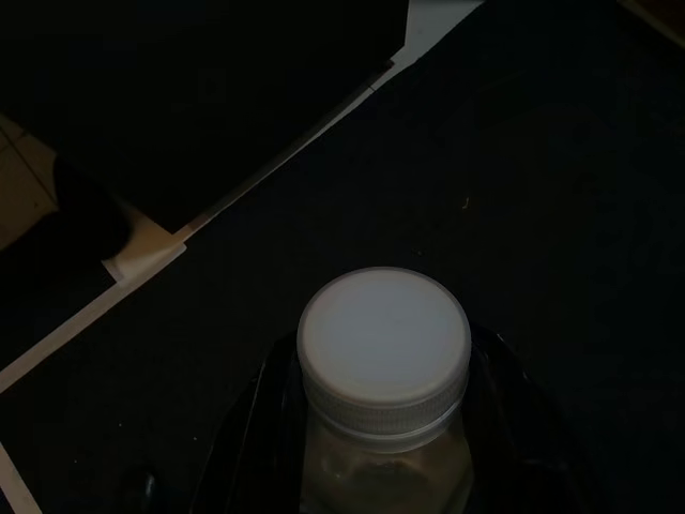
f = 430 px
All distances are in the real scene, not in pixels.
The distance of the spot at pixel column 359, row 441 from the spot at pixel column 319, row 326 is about 2.3 cm.
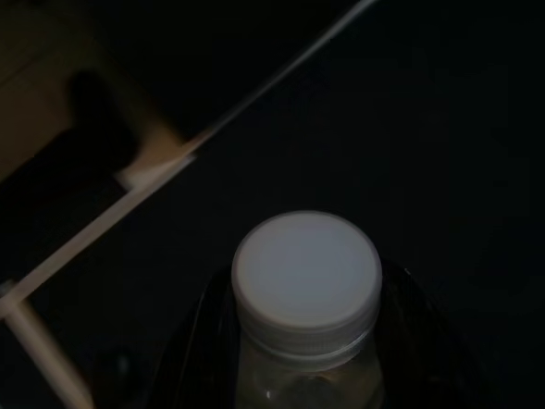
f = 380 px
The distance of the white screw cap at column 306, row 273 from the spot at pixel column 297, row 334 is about 1.3 cm.
